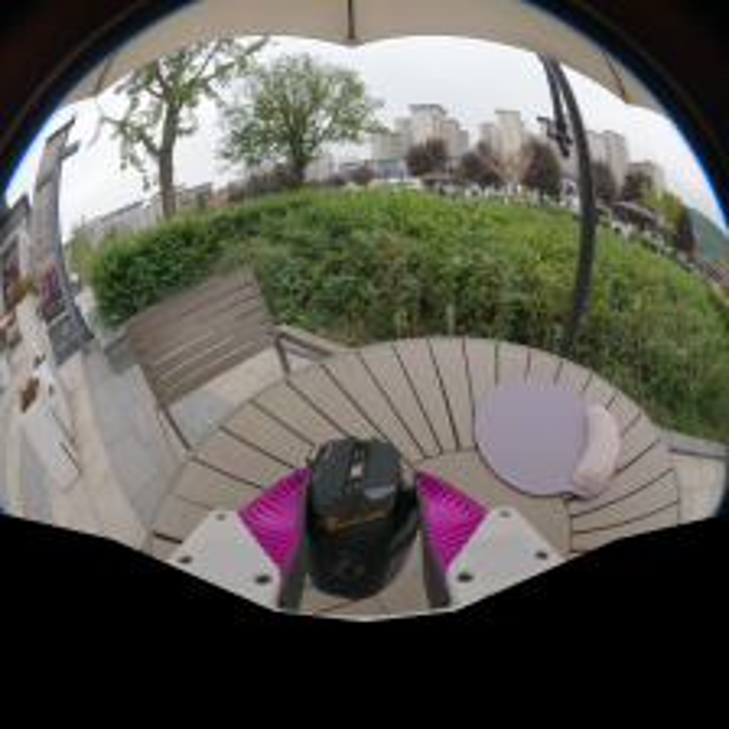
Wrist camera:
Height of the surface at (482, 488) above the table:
0 centimetres.
